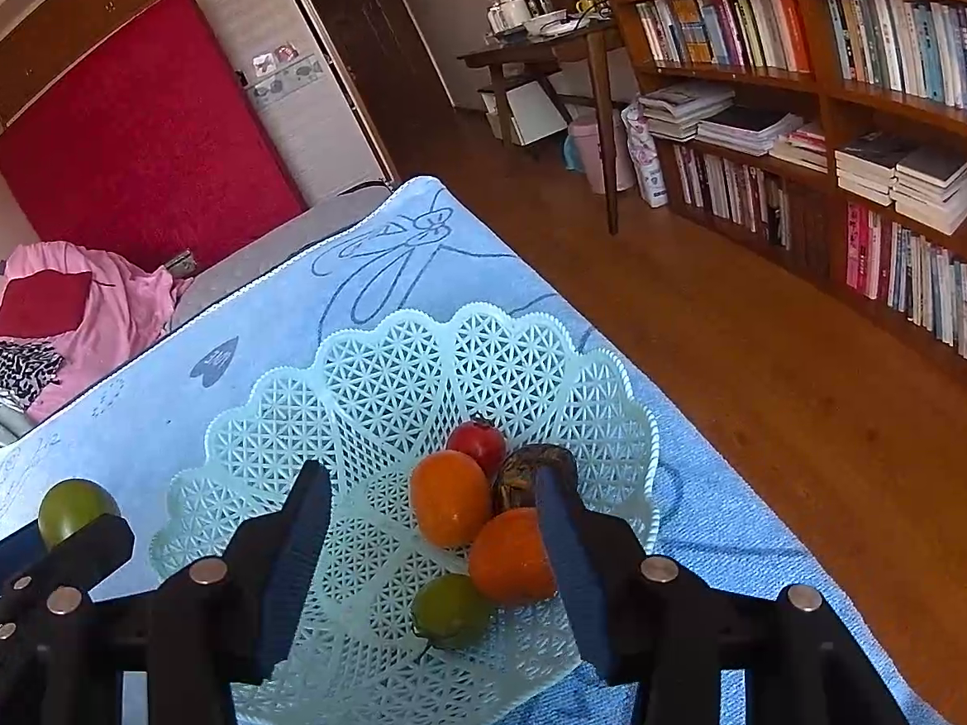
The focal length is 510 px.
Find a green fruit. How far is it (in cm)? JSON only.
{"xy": [450, 612], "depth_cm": 16.4}
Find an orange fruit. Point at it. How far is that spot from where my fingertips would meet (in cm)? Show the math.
Where the fingertips would meet: pixel (432, 486), depth ≈ 12.9 cm
Orange fruit: pixel (450, 488), depth ≈ 19.9 cm
Forward = object depth − fingertip depth = 19.9 − 12.9 = 7.0 cm
Right of the fingertips ≈ 0.8 cm
Down from the fingertips ≈ 2.1 cm
Straight-line distance = √(forward² + right² + down²) = √(7.0² + 0.8² + 2.1²) = 7.4 cm
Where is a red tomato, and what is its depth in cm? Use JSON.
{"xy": [478, 436], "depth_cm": 22.9}
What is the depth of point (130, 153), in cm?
262.7
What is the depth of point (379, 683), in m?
0.159
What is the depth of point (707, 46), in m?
1.138
